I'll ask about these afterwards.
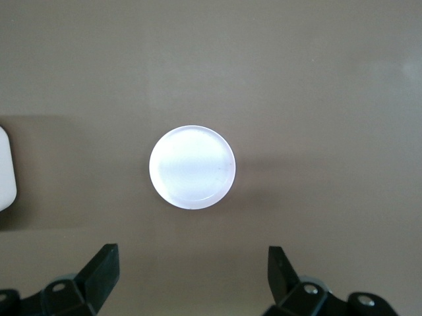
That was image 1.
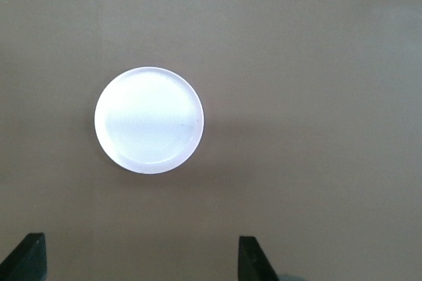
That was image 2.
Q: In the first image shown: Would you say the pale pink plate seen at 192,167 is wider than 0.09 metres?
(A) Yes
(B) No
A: A
